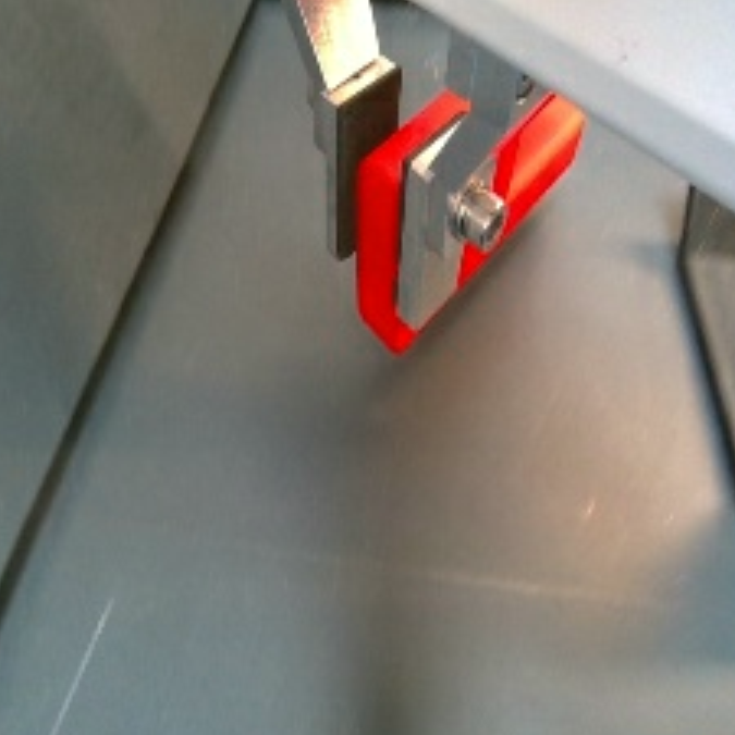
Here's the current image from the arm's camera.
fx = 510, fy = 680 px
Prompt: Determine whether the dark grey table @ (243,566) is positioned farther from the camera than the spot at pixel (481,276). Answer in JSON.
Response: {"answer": false}

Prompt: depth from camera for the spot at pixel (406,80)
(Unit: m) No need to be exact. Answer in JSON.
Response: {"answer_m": 0.26}

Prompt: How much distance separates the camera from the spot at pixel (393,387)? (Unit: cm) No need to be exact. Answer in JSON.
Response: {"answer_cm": 18}

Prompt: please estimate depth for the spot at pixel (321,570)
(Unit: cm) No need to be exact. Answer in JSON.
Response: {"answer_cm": 15}

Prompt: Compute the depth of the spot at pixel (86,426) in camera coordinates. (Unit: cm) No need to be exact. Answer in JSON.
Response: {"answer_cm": 17}

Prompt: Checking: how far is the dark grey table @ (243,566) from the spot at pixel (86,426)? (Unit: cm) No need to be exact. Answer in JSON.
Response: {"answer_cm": 7}

